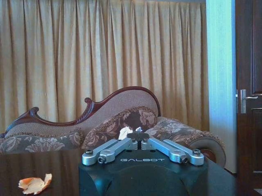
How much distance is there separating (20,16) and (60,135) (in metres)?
1.751

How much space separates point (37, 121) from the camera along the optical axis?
66.33 inches

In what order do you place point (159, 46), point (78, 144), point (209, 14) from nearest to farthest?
point (78, 144) → point (209, 14) → point (159, 46)

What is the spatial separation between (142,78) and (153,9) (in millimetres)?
1052

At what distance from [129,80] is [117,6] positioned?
1.082 metres

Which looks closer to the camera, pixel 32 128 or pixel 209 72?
pixel 32 128

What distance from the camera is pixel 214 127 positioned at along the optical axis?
78.76 inches

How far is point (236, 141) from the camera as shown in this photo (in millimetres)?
1638

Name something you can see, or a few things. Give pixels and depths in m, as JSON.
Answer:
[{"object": "yellowish scrap", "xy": [35, 184], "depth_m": 0.360}]

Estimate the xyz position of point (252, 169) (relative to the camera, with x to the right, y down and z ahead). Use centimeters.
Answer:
(123.6, 71.2, 159.7)

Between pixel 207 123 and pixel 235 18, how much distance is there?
1.545 meters

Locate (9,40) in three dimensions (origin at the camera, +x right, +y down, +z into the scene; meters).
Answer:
(-1.589, -0.784, 2.108)

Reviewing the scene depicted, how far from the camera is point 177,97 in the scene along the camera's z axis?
2483mm

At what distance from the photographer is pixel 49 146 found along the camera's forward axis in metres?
1.452

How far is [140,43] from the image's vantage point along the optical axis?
2385 mm

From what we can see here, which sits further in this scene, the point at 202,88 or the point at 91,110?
the point at 202,88

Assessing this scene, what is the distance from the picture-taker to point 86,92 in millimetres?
2262

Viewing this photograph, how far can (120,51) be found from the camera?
2.325 meters
